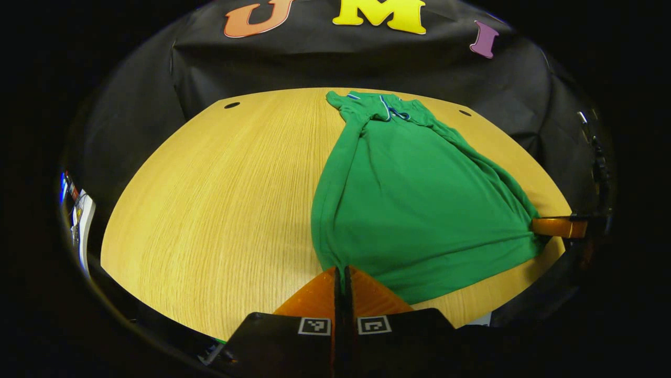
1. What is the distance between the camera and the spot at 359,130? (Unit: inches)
~9.9 inches
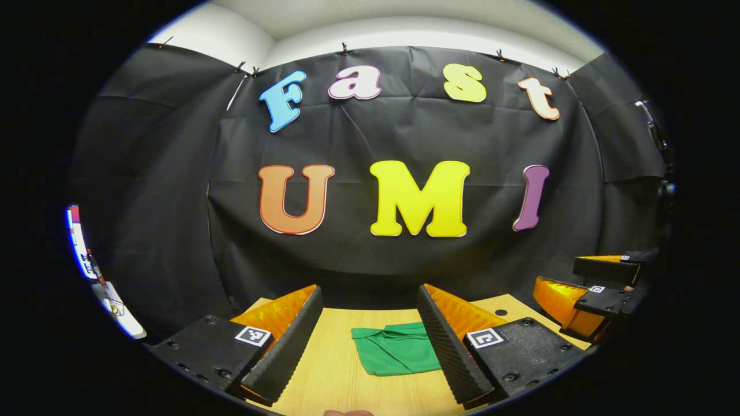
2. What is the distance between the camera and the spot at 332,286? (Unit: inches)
~23.9 inches
